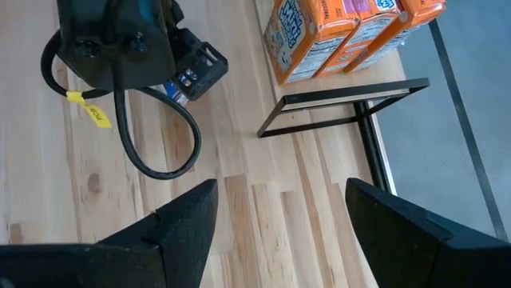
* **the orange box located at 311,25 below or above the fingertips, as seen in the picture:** Above
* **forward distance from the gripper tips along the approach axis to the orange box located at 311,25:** 151 mm
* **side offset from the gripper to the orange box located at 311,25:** 34 mm to the right
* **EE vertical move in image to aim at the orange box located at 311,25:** Up
